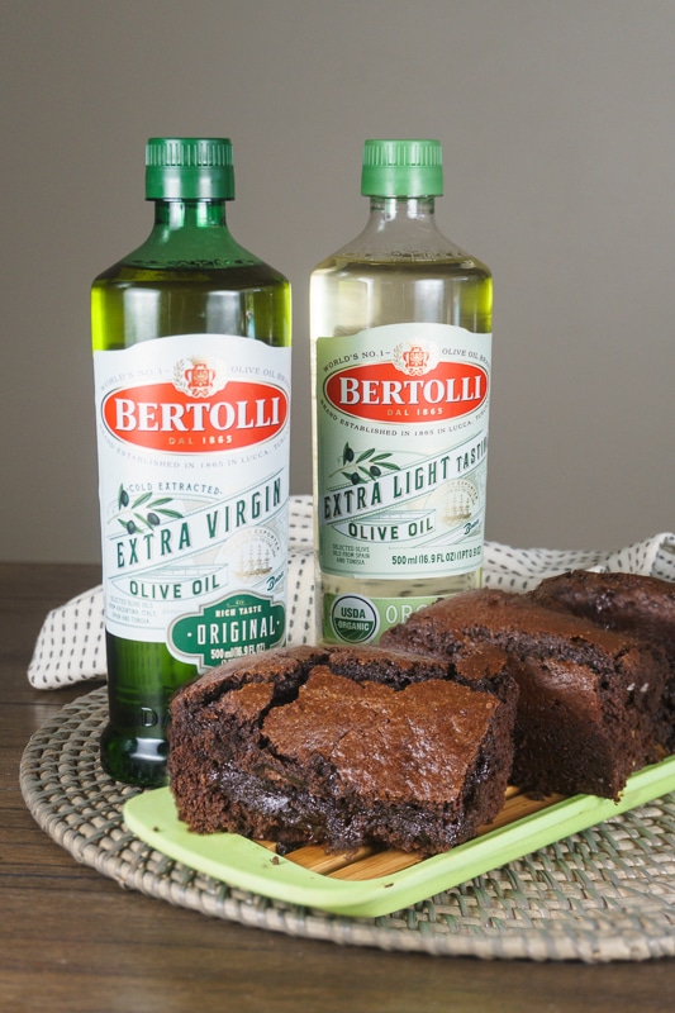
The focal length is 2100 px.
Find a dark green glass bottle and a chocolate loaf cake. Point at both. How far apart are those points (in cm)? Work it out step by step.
Dark green glass bottle: at (188, 447), depth ≈ 82.0 cm
Chocolate loaf cake: at (343, 748), depth ≈ 76.5 cm
Gap across the image ≈ 12.6 cm
Depth gap = 82.0 - 76.5 = 5.5 cm
Straight-line distance = √(gap across the image² + depth gap²) = √(12.6² + 5.5²) = 13.7 cm
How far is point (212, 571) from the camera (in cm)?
83.6
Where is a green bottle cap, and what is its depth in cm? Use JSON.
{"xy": [189, 169], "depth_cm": 81.9}
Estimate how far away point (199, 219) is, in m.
0.835
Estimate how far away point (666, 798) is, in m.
0.853
